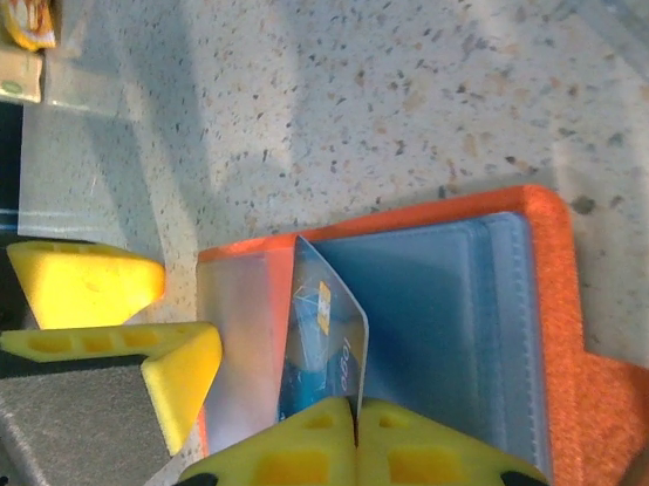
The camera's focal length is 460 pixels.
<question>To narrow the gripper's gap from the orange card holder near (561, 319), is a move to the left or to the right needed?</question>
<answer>right</answer>
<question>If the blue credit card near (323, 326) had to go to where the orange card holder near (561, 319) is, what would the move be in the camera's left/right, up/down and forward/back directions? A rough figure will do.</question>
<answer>4 cm right, then 1 cm up, then 3 cm back</answer>
